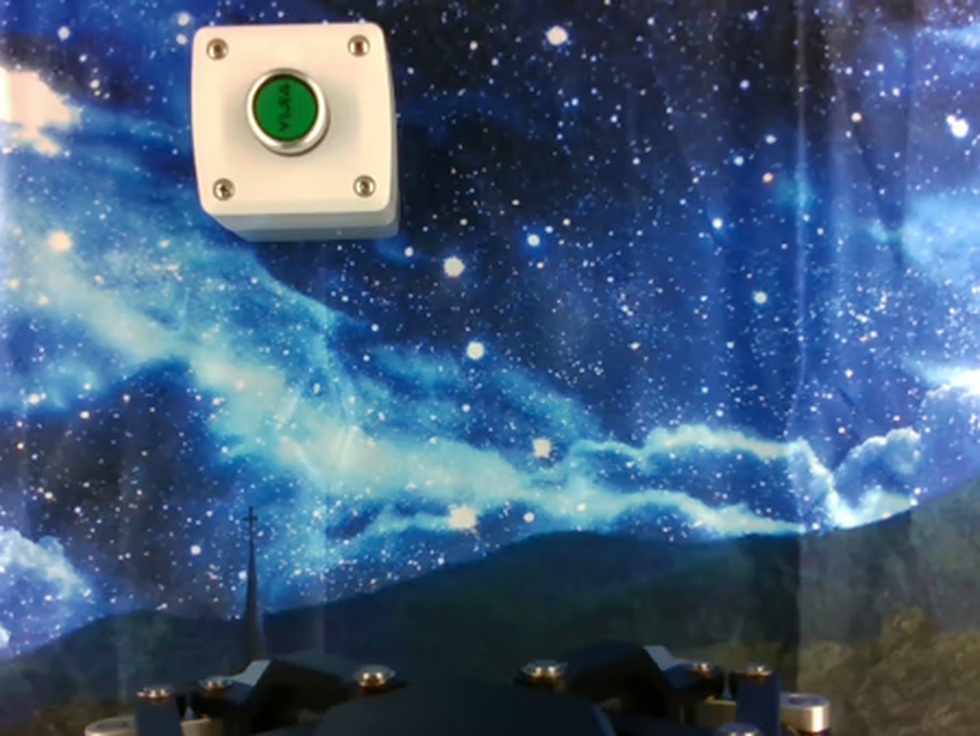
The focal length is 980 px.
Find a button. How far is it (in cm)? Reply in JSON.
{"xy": [286, 96], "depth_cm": 35.7}
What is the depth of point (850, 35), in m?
0.44
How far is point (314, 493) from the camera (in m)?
0.44
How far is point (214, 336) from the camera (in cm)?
43.8
